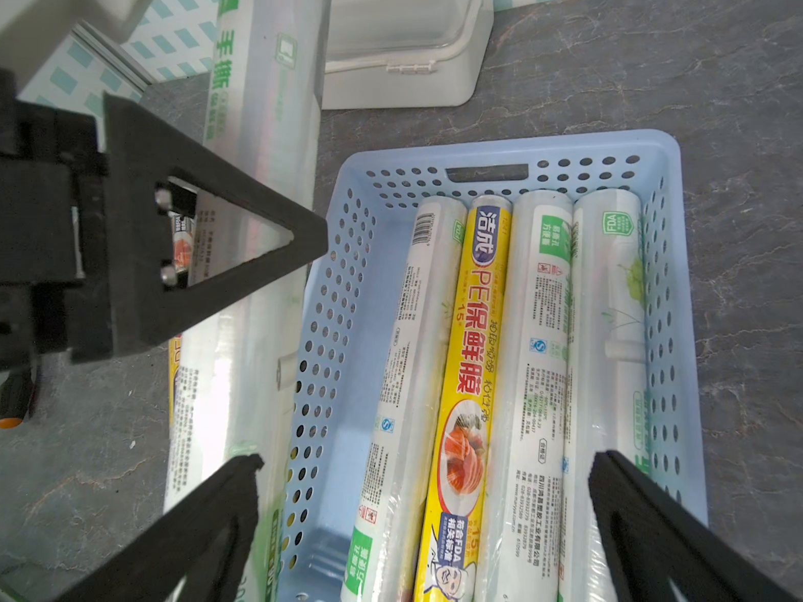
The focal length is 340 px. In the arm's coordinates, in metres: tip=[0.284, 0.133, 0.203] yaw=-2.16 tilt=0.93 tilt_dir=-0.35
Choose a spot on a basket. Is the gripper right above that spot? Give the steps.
Basket: at (386, 180)
Spot straight below the gripper: (492, 469)
Error right in the picture ≈ -0.077 m
Error up in the picture ≈ 0.225 m
Picture right, in the arm's axes = (cos(yaw), sin(yaw)) = (cos(-2.16), sin(-2.16)) = (-0.556, -0.831)
Picture up, in the arm's axes = (-sin(yaw), cos(yaw)) = (0.831, -0.556)
Move = error right × picture right + error up × picture up = -0.077 × (-0.556, -0.831) + 0.225 × (0.831, -0.556) = (0.230, -0.061) m
New position = tip + move = (0.284, 0.133) + (0.230, -0.061) = (0.514, 0.072) m
Distance to move = √(0.230² + (-0.061)²) = 0.238 m
Lined up (within 0.02 m)? 0.238 ≥ 0.02, so no
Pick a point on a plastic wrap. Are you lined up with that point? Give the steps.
Plastic wrap: at (522, 507)
Spot straight below the gripper: (492, 469)
Error right in the picture ≈ 0.018 m
Error up in the picture ≈ -0.018 m
Picture right, in the arm's axes = (cos(yaw), sin(yaw)) = (cos(-2.16), sin(-2.16)) = (-0.556, -0.831)
Picture up, in the arm's axes = (-sin(yaw), cos(yaw)) = (0.831, -0.556)
Move = error right × picture right + error up × picture up = 0.018 × (-0.556, -0.831) + (-0.018) × (0.831, -0.556) = (-0.025, -0.005) m
New position = tip + move = (0.284, 0.133) + (-0.025, -0.005) = (0.259, 0.128) m
Distance to move = √((-0.025)² + (-0.005)²) = 0.025 m
Lined up (within 0.02 m)? 0.025 ≥ 0.02, so no
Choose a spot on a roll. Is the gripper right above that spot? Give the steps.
Roll: at (607, 345)
Spot straight below the gripper: (492, 469)
Error right in the picture ≈ 0.082 m
Error up in the picture ≈ 0.072 m
Picture right, in the arm's axes = (cos(yaw), sin(yaw)) = (cos(-2.16), sin(-2.16)) = (-0.556, -0.831)
Picture up, in the arm's axes = (-sin(yaw), cos(yaw)) = (0.831, -0.556)
Move = error right × picture right + error up × picture up = 0.082 × (-0.556, -0.831) + 0.072 × (0.831, -0.556) = (0.014, -0.108) m
New position = tip + move = (0.284, 0.133) + (0.014, -0.108) = (0.298, 0.025) m
Distance to move = √(0.014² + (-0.108)²) = 0.109 m
Lined up (within 0.02 m)? 0.109 ≥ 0.02, so no
